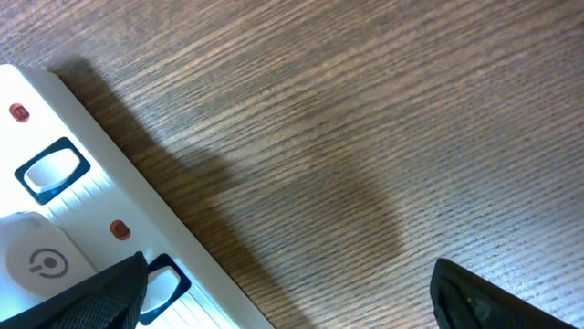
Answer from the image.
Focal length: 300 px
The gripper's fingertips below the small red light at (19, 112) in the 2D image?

Yes.

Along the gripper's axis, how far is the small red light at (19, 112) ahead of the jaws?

About 1.1 inches along the axis.

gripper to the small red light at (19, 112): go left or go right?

Left, as far as I can tell.

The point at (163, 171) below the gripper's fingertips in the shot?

No.

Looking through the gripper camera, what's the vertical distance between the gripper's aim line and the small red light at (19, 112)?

1.7 inches up in the wrist view.

